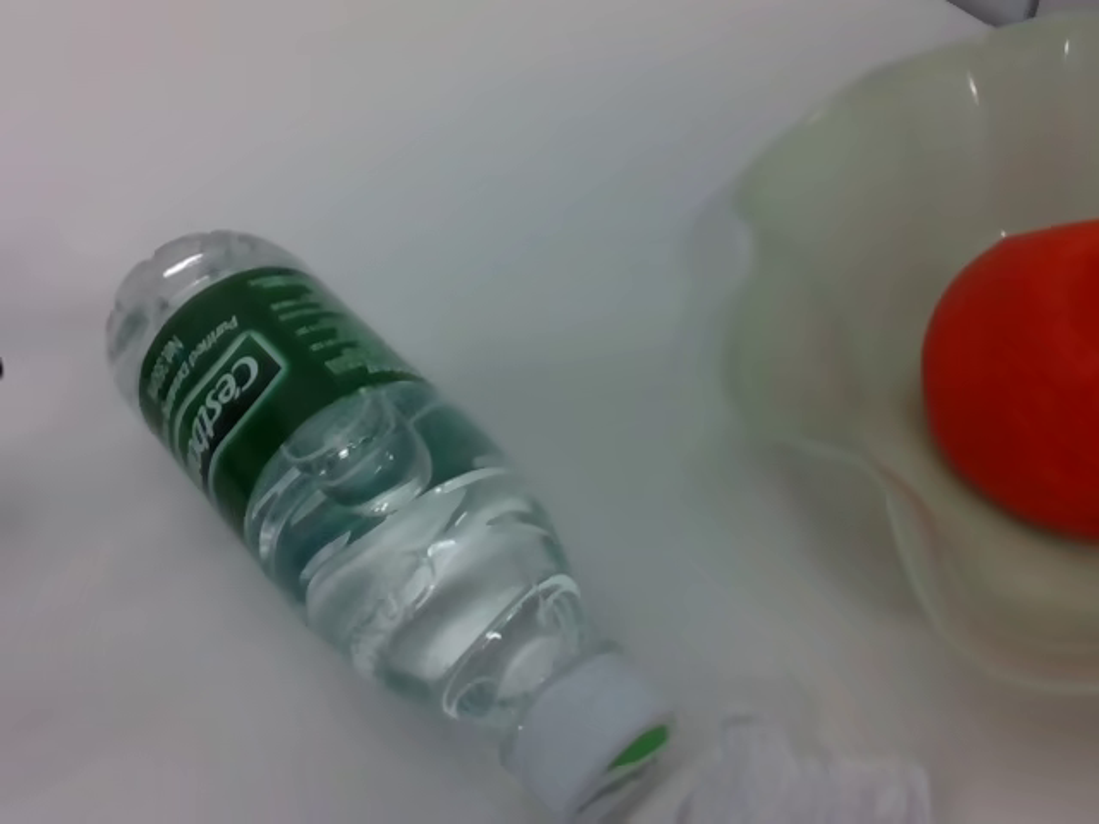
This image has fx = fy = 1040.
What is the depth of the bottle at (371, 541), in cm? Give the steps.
Actual size ≈ 5.5 cm
Edges: (296, 603), (490, 443)
Size in the image = √((490 - 296)² + (603 - 443)²) = 251 px
Distance from the camera = focal length × actual size / size in the image = 1040 × 5.5 / 251 = 22.8 cm
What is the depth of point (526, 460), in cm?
28.9
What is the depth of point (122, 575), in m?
0.278
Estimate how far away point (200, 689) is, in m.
0.256
